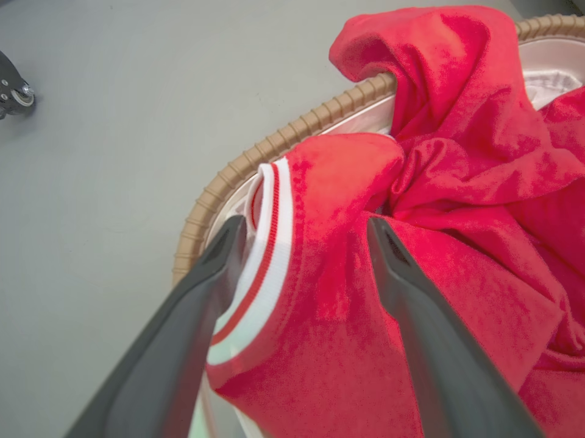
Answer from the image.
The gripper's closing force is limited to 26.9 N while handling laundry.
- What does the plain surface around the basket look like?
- A smooth grey floor
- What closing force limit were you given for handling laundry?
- 26.9 N
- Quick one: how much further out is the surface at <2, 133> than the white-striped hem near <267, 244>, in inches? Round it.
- Around 8 in.
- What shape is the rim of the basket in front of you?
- The rim is curved and rounded.
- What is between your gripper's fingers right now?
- Red fabric with a white-striped edge is between the fingers.
